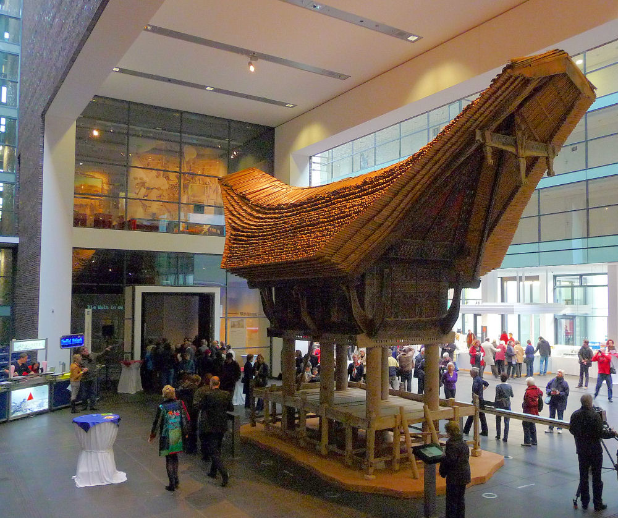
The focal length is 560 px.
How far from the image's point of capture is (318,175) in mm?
30750

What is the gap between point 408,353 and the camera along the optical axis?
591 inches

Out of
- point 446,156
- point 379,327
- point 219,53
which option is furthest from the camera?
point 219,53

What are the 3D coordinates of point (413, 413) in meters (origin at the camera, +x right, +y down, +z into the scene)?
(1.58, 2.35, 8.44)

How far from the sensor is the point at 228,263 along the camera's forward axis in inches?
389

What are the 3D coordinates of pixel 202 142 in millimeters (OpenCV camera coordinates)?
(-3631, -3968, 18953)

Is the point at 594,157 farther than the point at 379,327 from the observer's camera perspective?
Yes

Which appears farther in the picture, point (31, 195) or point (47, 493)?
point (31, 195)

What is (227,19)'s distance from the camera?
39.3 feet

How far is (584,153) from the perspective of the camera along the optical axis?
579 inches

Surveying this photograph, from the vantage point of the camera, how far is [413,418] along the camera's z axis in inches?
328

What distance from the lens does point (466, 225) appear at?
828cm

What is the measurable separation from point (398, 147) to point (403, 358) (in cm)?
1399

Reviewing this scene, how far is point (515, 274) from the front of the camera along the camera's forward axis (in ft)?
80.0

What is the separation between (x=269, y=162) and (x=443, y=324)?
12.4 metres

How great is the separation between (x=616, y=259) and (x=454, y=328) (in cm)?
1594

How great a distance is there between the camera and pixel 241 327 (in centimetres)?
1942

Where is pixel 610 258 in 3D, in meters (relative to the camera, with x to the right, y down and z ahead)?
(7.27, -0.01, 13.42)

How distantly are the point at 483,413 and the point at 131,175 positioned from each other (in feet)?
41.6

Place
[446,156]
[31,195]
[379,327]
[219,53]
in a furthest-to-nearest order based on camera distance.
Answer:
[31,195], [219,53], [379,327], [446,156]

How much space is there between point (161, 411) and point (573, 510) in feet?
17.7

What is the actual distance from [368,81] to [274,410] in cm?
902

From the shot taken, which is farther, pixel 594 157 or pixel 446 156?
pixel 594 157
